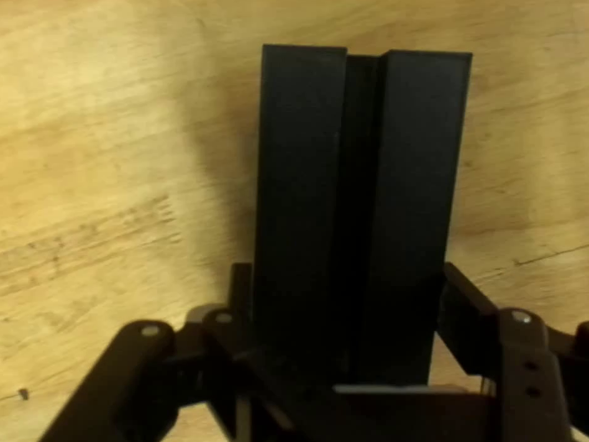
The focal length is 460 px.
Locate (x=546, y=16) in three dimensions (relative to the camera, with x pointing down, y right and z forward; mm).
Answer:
(-77, 94, 180)

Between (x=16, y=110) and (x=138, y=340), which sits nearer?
(x=138, y=340)

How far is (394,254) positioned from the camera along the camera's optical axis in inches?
5.82

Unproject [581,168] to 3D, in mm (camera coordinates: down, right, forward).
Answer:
(-21, 116, 195)

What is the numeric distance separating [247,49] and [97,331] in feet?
0.455

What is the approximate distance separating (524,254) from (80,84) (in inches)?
7.76

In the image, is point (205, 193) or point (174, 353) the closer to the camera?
point (174, 353)

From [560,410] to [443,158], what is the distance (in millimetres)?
78

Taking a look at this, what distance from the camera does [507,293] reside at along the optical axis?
20.7 cm

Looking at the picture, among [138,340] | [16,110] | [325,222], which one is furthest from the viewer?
[16,110]

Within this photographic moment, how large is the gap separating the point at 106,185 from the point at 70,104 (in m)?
0.035

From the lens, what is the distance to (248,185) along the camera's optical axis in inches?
7.43

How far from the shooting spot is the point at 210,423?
213 millimetres

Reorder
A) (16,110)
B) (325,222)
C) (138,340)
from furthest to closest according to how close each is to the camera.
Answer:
(16,110) > (325,222) > (138,340)

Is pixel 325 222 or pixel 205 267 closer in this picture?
pixel 325 222

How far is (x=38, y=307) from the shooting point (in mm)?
197

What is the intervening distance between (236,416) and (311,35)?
0.454ft

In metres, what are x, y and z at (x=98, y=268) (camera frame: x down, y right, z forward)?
(0.021, -0.086, 0.194)

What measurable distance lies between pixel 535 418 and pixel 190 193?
14.4cm

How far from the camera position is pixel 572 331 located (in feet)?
0.700

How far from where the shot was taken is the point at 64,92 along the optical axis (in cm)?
17.6

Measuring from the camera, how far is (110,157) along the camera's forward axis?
18.3cm

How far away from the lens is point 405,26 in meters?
0.178
